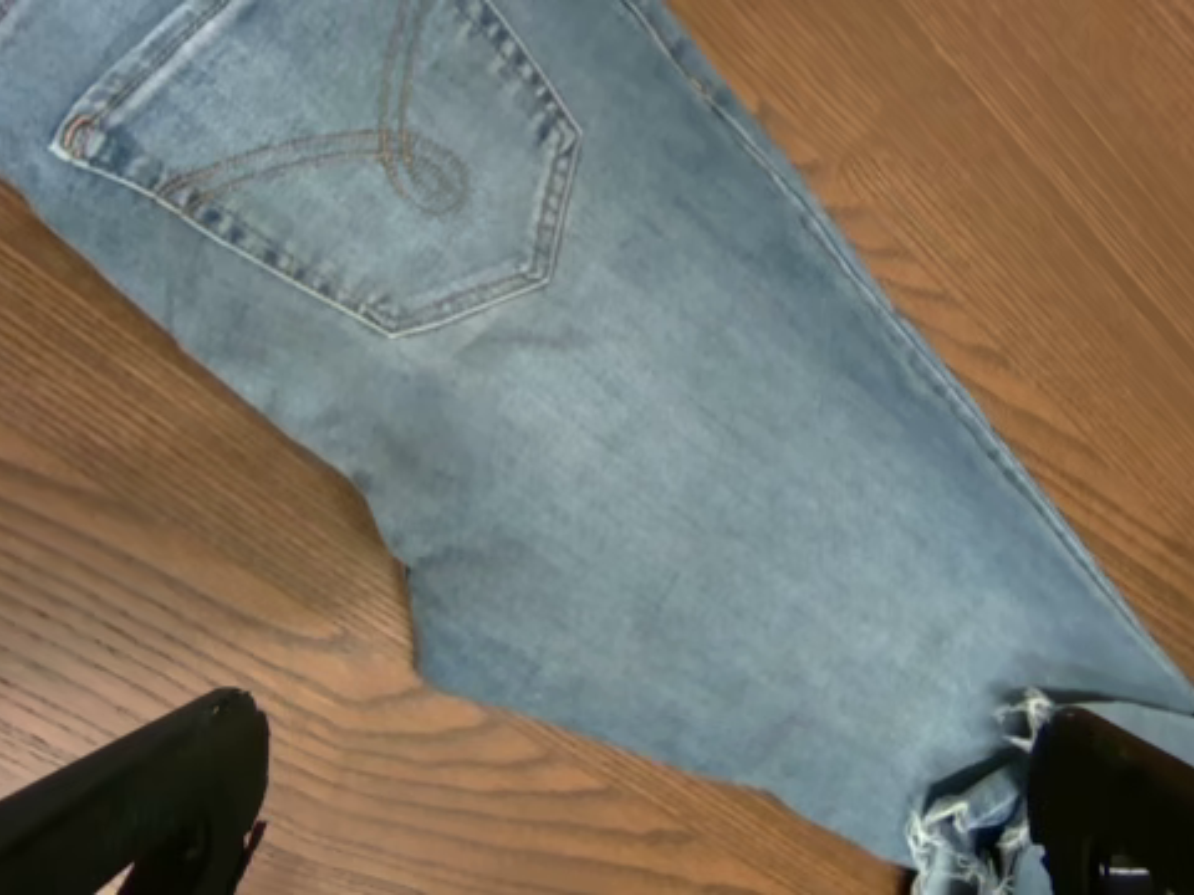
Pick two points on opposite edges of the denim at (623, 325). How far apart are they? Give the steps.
True size: about 23.4 cm
Opposite edges: (386, 536), (794, 174)
Apparent size = sqrt((794 - 386)^2 + (536 - 174)^2) = 545 px
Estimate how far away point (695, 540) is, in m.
0.36
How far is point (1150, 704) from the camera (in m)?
0.47
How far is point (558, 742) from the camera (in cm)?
34.1
